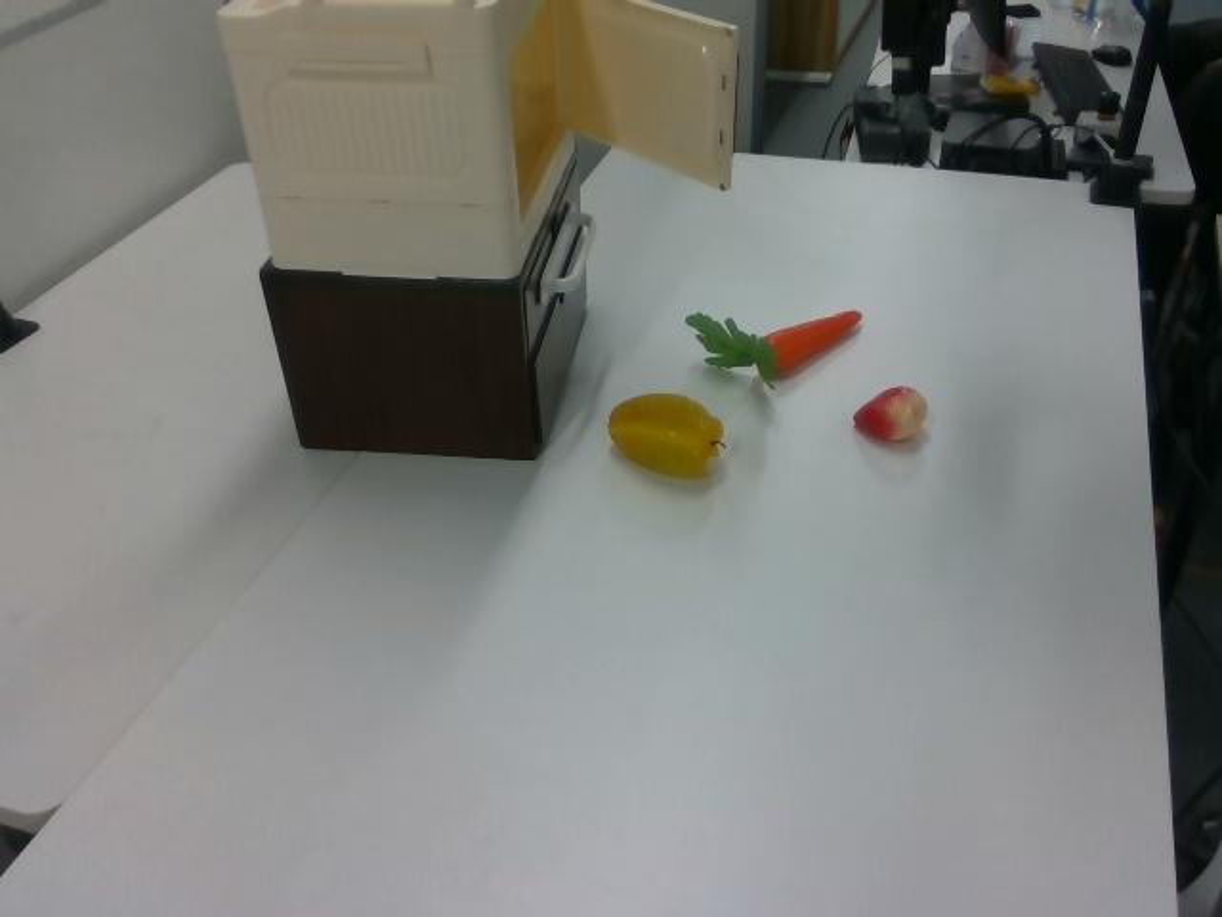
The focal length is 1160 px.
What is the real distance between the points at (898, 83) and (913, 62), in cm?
2.3
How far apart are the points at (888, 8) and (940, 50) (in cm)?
13.4
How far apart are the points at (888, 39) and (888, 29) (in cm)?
0.9
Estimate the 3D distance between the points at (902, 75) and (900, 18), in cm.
5.7
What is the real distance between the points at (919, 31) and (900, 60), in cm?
3.0
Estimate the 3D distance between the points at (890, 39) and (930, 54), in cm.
10.4
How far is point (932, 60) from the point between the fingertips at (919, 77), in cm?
4.3
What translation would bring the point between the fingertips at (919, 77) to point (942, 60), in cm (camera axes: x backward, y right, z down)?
-2.3, 2.9, -2.5
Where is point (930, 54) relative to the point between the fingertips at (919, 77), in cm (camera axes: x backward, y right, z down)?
-2.6, 1.8, -3.1
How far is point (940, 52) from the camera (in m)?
1.154
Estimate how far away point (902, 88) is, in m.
1.092
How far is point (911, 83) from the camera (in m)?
1.090
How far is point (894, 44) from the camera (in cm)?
105.5
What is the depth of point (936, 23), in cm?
114.2
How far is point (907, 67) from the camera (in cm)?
107.9
